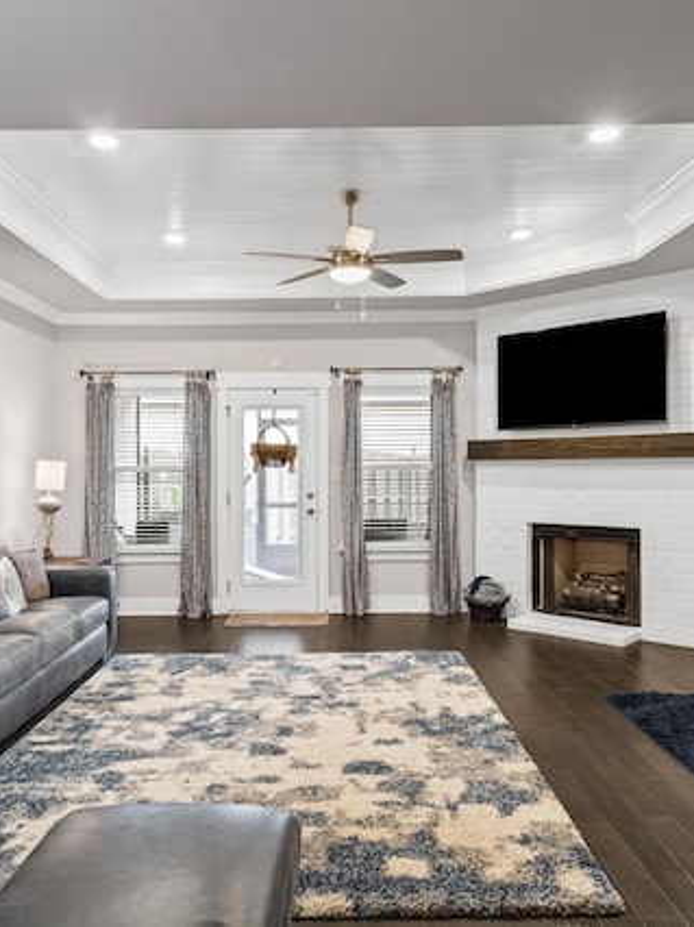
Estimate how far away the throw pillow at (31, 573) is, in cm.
481.6
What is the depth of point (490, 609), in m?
6.18
